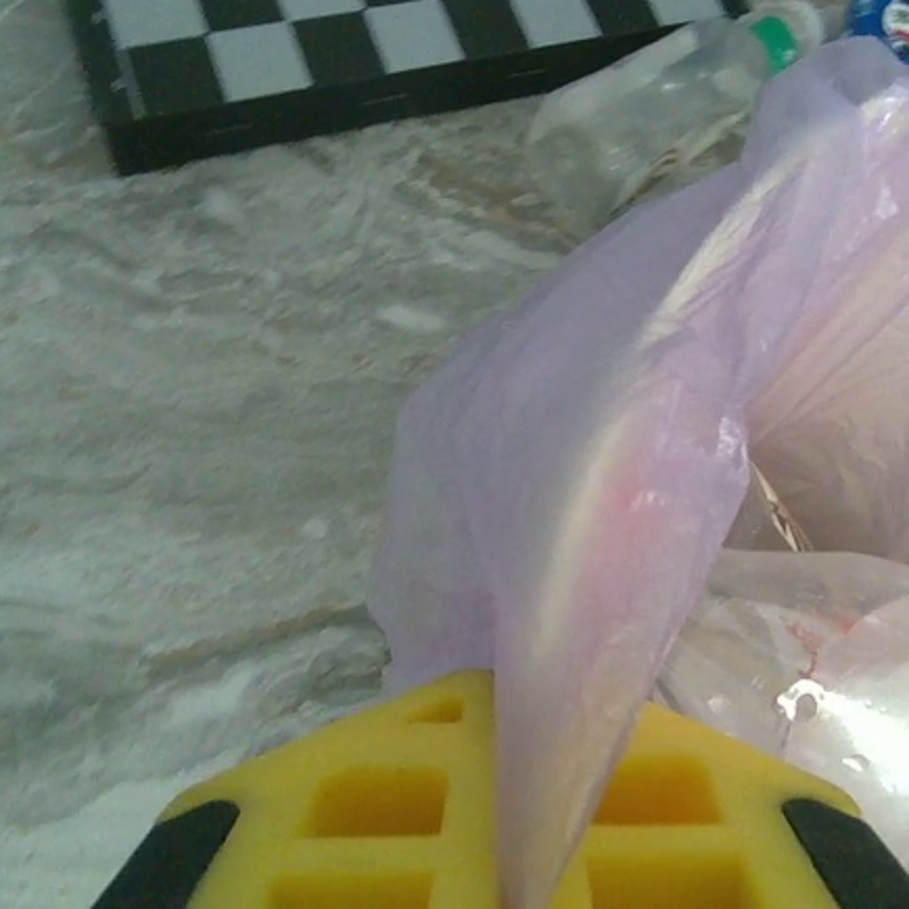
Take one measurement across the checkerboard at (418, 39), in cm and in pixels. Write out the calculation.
Physical size ≈ 29.2 cm
Opposite edges: (78, 39), (650, 39)
Apparent size = 650 - 78 = 572 px
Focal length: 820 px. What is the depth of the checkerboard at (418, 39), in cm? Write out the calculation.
Distance = focal length * physical size / apparent size = 820 * 29.2 / 572 = 41.9 cm
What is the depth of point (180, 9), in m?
0.396
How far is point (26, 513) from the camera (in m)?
0.351
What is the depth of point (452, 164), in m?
0.445
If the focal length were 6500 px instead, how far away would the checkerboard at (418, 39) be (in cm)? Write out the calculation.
Distance = focal length * physical size / apparent size = 6500 * 29.2 / 572 = 331.8 cm
